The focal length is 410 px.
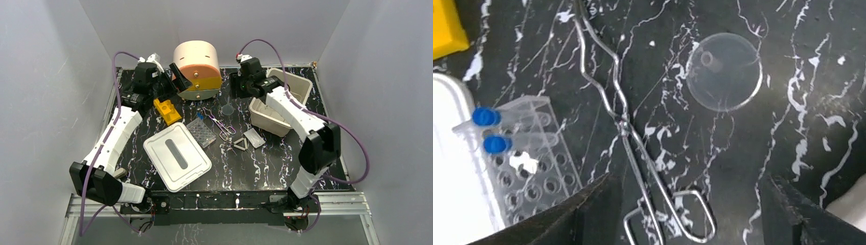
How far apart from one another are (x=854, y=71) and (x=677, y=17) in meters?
0.150

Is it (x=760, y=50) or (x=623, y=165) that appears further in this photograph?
(x=623, y=165)

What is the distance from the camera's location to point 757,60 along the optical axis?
1.056 ft

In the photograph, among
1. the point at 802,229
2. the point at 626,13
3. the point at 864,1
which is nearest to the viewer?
the point at 802,229

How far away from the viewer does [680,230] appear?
0.346 meters

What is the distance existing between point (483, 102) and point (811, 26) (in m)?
0.298

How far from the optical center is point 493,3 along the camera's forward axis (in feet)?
1.275

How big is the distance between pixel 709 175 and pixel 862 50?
15.9 cm

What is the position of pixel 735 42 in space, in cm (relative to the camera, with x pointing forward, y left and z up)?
(32.6, -7.1, 6.5)

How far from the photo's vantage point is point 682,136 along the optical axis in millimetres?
342

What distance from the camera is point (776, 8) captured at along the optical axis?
1.037 feet

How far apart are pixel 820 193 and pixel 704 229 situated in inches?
3.98

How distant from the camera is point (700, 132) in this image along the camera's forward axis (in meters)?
0.338

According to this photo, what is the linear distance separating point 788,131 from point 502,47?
10.36 inches

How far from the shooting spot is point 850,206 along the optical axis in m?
0.273

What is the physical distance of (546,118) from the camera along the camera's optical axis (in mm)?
366

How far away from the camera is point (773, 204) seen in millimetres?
116

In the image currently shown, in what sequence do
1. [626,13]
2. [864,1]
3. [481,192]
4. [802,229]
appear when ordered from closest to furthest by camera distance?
[802,229]
[864,1]
[626,13]
[481,192]

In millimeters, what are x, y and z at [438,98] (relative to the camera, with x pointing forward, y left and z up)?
(393, 186, 21)

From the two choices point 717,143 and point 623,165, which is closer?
point 717,143

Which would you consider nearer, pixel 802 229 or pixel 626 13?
pixel 802 229

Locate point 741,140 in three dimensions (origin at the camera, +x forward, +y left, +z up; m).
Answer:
(0.328, -0.077, -0.015)
